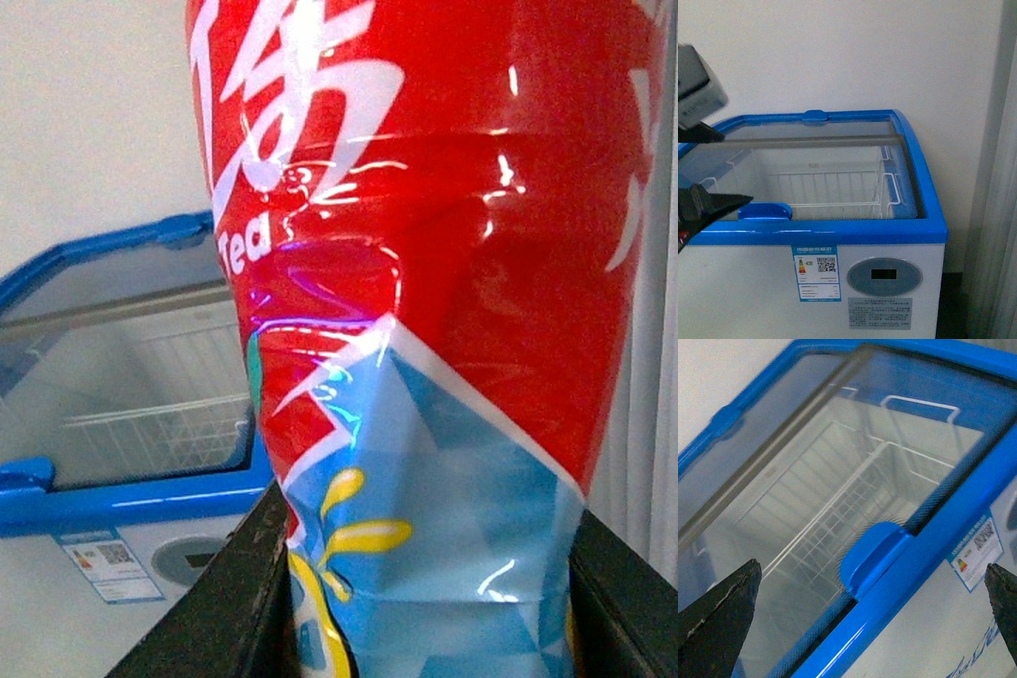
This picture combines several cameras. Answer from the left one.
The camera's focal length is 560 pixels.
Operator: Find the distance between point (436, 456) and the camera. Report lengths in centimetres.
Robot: 6.2 centimetres.
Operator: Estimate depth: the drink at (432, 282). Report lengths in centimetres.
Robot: 5.9 centimetres.
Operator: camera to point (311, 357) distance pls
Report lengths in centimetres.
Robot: 6.5 centimetres.
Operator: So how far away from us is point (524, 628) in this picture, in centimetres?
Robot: 6.3 centimetres.
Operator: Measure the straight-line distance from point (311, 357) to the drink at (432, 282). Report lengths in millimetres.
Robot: 16 millimetres.
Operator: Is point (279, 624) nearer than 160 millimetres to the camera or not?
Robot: Yes.
